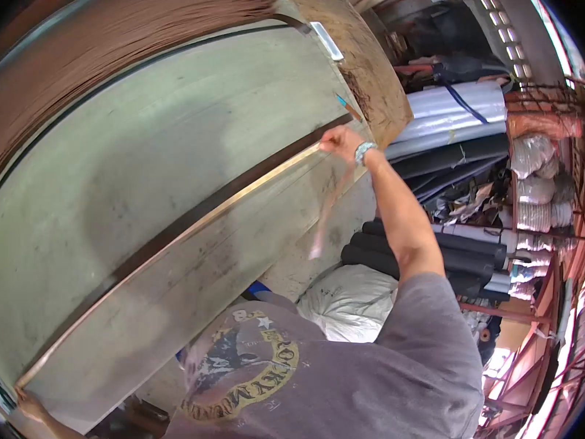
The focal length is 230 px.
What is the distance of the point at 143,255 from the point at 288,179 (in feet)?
1.241

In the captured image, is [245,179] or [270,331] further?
[245,179]

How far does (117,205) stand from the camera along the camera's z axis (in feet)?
1.090

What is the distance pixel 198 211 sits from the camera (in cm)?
43.4

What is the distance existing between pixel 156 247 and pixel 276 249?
10.78 inches

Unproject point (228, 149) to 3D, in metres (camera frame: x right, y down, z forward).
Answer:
(-0.138, -0.154, 0.459)

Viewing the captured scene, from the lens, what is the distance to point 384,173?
15.54 inches

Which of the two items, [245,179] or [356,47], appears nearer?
[245,179]

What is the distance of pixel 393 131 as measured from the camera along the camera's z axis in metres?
0.906

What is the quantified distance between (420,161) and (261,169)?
221.1 centimetres

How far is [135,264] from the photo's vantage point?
0.350 meters

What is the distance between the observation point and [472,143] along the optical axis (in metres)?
1.509

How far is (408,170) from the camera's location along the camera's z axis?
2.297 m

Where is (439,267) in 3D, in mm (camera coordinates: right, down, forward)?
(236, 73, 297)

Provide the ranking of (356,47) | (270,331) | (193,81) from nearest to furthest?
(270,331) → (193,81) → (356,47)

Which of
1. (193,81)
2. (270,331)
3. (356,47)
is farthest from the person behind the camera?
(356,47)

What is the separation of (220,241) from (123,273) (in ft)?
0.718

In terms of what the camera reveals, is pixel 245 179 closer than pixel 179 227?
No

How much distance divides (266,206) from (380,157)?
27.4cm

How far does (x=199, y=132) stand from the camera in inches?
16.59

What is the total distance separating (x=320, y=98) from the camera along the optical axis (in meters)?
0.609

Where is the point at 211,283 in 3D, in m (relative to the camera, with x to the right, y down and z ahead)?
(-0.171, 0.137, 0.444)

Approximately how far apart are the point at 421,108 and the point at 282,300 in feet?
6.831
